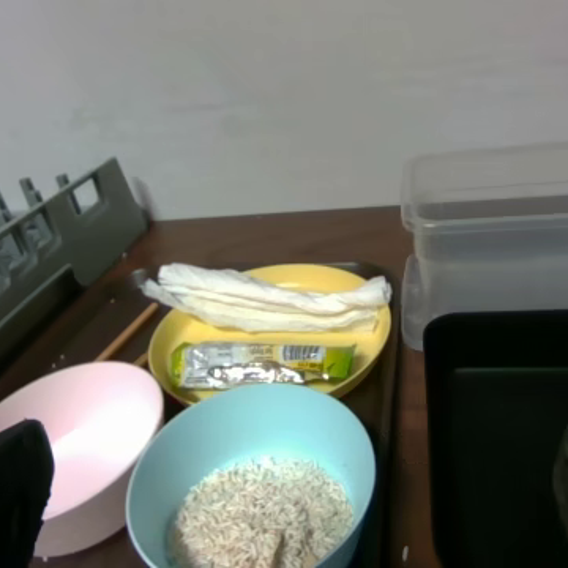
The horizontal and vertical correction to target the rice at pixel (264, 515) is 1.7 cm to the left and 14.3 cm down.
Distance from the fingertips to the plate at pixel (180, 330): 34.6 cm.
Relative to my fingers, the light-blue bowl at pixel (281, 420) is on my left.
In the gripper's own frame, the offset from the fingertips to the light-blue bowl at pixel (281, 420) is 1.0 cm to the left, 12.8 cm down and 16.8 cm forward.
